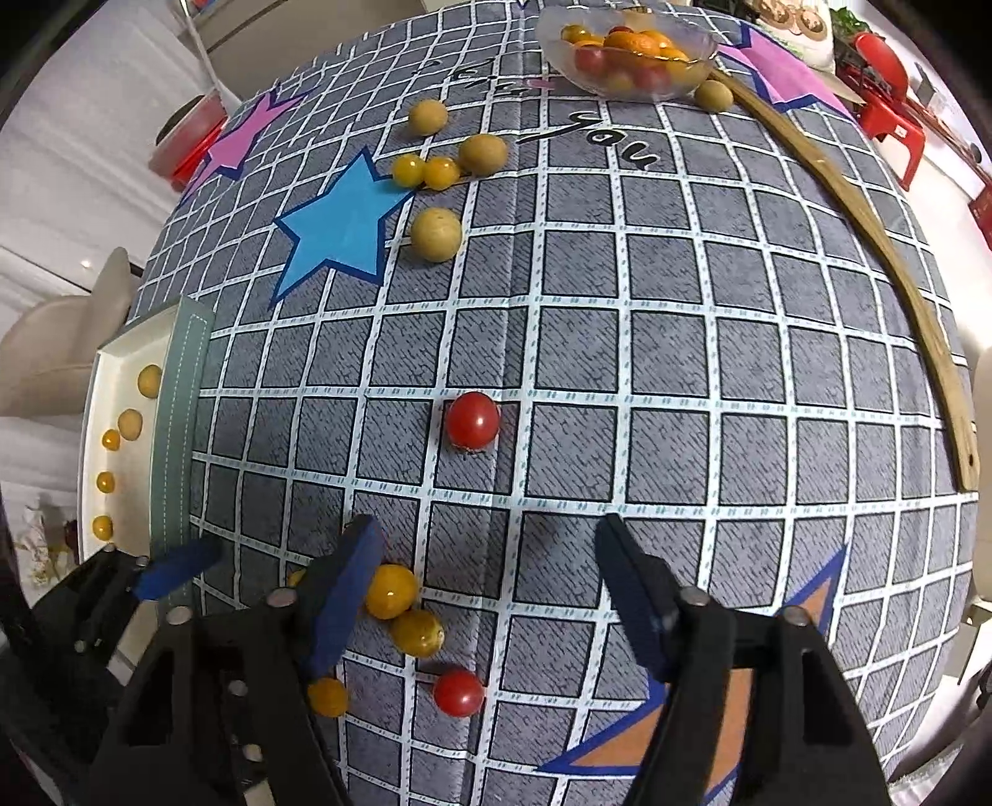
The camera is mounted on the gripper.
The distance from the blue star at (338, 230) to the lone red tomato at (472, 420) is 160 millimeters.
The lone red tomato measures 22 millimeters across.
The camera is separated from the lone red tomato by 141 millimeters.
